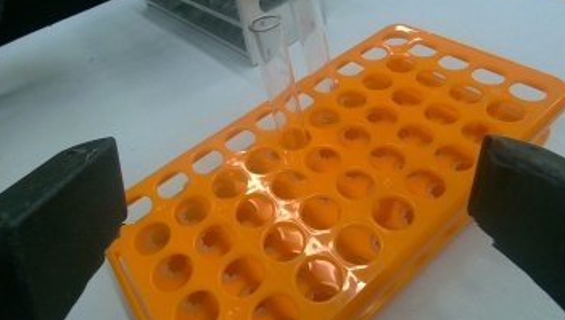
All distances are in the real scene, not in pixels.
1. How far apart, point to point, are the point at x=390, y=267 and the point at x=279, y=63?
That's roughly 99 millimeters.
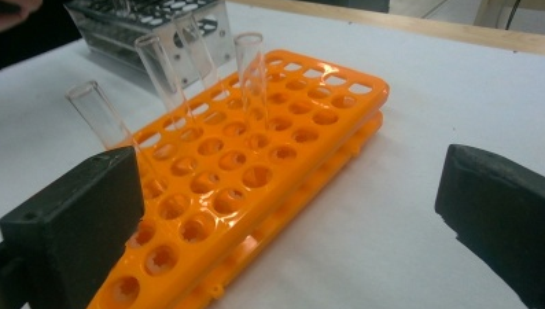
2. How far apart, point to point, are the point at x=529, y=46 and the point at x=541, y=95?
That's roughly 147 millimeters.
